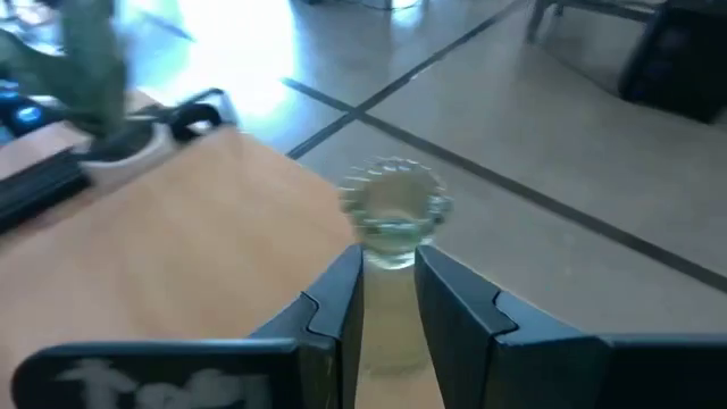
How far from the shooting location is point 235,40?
8.712 feet

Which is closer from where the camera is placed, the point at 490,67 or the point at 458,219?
the point at 458,219

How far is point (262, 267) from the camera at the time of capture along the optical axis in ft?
0.696

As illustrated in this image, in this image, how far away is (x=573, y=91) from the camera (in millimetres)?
2148

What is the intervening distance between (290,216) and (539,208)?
1547 mm

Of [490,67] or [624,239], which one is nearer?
[624,239]

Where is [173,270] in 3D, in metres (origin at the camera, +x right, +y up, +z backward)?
(-0.108, -0.038, -0.211)

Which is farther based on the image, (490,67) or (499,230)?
(490,67)

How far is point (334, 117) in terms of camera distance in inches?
79.65

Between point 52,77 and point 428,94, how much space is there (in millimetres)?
2008

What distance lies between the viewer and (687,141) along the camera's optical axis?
1.834 meters

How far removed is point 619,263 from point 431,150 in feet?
3.005

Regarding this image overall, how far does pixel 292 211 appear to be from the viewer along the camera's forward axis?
0.242 m

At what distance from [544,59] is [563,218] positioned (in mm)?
1386

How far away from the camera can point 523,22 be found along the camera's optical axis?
9.127ft

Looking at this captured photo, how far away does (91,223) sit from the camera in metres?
0.237

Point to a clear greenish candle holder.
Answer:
[392, 222]

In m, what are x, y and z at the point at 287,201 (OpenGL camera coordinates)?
(-0.048, 0.002, -0.248)
